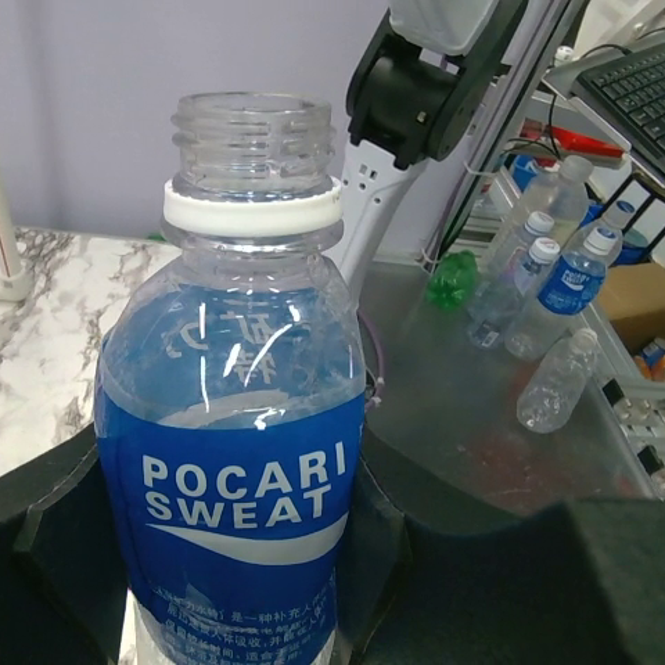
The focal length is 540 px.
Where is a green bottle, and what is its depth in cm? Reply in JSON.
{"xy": [455, 280], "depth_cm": 83.3}
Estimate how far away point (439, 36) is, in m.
0.367
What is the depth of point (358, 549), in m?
0.088
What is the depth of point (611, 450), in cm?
72.3
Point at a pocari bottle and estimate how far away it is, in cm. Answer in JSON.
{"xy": [230, 408], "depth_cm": 8.5}
